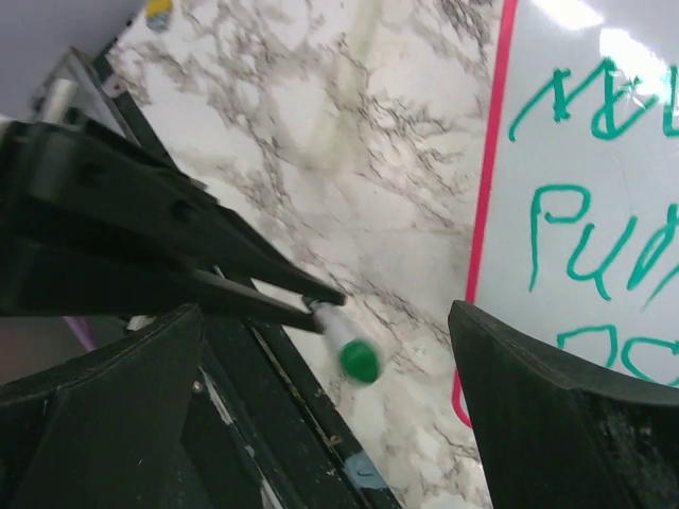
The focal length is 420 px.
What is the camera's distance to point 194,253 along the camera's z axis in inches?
6.14

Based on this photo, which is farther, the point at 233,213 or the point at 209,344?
the point at 209,344

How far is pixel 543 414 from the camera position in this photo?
8.4cm

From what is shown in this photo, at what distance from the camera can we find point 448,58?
0.357 metres

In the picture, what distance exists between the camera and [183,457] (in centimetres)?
40.1

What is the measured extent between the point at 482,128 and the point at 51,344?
52.0 centimetres

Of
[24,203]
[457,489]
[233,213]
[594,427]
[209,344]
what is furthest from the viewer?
[209,344]

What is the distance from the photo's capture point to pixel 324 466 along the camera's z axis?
1.156ft

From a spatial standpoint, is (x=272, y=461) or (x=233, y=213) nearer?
(x=233, y=213)

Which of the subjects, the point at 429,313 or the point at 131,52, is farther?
the point at 131,52

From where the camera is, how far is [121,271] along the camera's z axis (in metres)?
0.140

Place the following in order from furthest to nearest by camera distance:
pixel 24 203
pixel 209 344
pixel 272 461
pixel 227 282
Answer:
pixel 209 344 → pixel 272 461 → pixel 227 282 → pixel 24 203

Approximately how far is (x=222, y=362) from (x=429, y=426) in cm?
20.1

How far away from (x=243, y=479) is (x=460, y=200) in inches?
12.27

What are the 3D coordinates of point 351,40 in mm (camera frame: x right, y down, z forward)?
(9, -206, 395)

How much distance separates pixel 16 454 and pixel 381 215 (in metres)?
0.316

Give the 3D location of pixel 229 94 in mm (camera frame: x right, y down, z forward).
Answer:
(-120, -173, 443)

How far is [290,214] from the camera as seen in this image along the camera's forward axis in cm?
39.6

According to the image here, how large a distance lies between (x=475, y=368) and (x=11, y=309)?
138 mm

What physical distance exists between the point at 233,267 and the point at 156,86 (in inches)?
16.56

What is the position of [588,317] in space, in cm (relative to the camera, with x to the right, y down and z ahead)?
(13.3, 3.3, 22.3)

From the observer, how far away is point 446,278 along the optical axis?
334 mm

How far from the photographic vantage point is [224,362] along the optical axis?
1.310 ft
